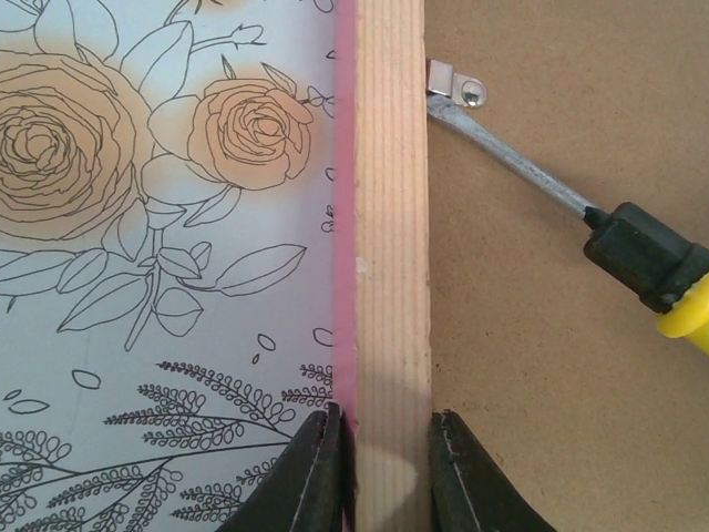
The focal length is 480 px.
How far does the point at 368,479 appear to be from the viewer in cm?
8.4

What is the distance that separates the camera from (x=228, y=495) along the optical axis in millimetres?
97

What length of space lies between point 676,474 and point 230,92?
140 mm

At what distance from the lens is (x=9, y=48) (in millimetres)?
97

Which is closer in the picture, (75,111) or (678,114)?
(75,111)

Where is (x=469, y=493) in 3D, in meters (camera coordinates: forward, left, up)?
(0.060, -0.015, -0.029)

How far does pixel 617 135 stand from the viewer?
0.12 m

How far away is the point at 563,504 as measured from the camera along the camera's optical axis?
107mm

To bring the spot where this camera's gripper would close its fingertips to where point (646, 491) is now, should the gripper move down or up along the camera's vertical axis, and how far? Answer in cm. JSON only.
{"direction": "down", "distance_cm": 2.0}

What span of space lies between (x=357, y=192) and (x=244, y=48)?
0.154ft

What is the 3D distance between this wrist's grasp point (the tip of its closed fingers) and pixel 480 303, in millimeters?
36

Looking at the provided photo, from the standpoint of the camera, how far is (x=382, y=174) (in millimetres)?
93

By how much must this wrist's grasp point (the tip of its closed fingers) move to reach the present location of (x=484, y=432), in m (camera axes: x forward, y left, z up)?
(0.010, -0.023, -0.003)

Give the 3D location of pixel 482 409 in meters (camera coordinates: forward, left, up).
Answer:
(0.105, -0.028, -0.032)

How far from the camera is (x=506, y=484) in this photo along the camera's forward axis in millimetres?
61

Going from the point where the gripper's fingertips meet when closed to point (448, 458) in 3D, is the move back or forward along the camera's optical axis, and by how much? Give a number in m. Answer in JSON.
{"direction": "back", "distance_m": 0.024}

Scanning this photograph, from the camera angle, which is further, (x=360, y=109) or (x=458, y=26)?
(x=458, y=26)

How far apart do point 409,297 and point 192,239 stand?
0.05 m

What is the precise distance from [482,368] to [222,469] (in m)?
0.06

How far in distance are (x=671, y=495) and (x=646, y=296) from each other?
2.47 inches

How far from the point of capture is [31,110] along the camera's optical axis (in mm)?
96

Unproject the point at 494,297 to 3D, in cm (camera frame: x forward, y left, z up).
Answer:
(10.8, -3.2, -0.7)

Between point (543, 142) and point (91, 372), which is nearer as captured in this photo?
point (91, 372)

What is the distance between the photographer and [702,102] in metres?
0.13

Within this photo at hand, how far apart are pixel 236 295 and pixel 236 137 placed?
0.04m
